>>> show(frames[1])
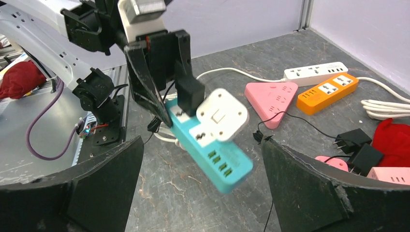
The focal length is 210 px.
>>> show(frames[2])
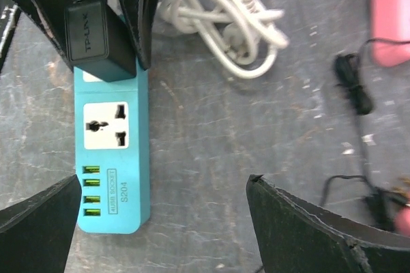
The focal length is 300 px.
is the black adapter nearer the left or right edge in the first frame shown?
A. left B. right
B.
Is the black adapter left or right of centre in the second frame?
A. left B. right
A.
